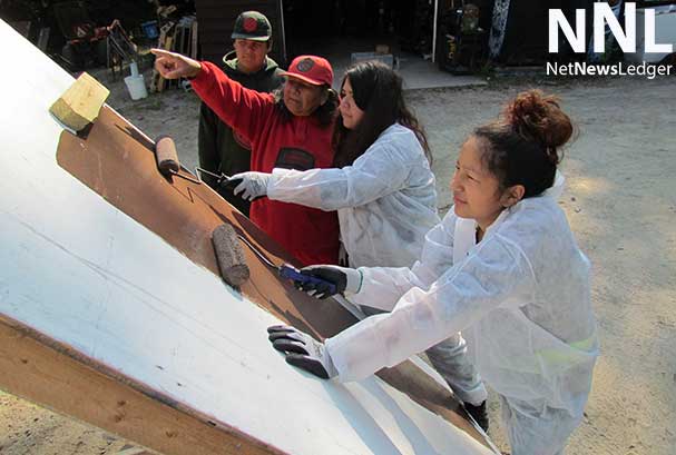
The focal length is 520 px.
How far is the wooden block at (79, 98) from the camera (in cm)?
147.0
